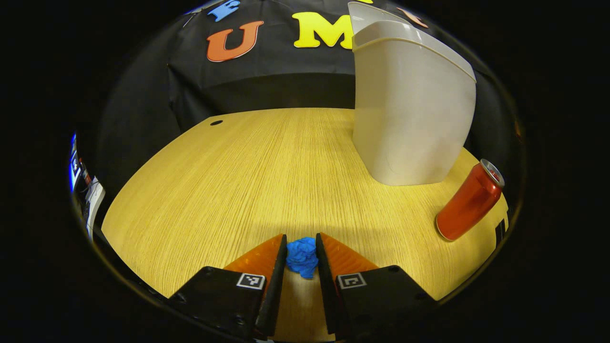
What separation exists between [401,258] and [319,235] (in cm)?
10.7

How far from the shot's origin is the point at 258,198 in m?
0.20

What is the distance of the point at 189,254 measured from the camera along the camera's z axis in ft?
0.41

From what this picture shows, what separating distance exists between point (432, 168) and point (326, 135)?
0.852 ft

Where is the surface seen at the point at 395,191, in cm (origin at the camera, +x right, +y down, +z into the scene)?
(14.6, 3.0, 20.8)

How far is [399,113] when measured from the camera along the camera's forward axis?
15.3 cm

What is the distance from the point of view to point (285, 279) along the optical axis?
11.6 cm

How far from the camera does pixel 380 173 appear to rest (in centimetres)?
22.2

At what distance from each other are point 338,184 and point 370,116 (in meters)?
0.14

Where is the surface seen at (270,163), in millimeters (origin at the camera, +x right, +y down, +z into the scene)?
(-58, -24, 267)

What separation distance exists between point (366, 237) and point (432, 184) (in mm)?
200

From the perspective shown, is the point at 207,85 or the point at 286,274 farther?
the point at 207,85

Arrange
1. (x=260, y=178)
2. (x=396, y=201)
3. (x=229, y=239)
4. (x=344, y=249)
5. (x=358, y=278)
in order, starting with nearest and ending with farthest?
(x=358, y=278), (x=344, y=249), (x=229, y=239), (x=396, y=201), (x=260, y=178)

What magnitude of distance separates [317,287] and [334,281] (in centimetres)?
6.5

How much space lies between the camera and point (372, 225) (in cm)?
16.4

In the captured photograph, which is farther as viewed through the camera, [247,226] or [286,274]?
[247,226]

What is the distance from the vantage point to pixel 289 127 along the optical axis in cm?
40.5

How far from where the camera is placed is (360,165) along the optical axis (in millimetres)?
262

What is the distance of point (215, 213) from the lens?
7.04 inches

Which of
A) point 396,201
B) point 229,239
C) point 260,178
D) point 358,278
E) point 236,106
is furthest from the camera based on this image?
point 236,106

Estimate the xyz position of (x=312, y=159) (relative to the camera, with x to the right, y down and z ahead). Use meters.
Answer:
(0.017, -0.032, 0.275)

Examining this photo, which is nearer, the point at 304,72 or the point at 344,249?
the point at 344,249

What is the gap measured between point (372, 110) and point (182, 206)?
13.79 inches
